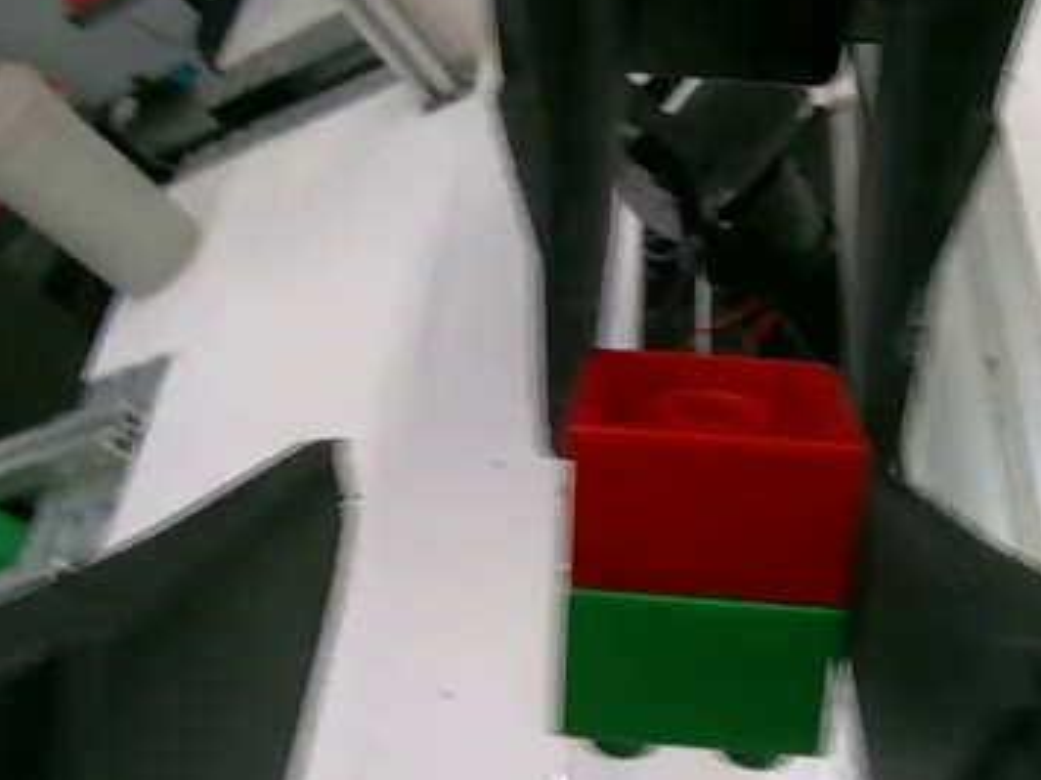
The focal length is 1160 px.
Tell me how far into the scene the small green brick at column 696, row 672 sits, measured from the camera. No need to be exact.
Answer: approximately 13 cm
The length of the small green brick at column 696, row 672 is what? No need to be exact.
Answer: approximately 3 cm
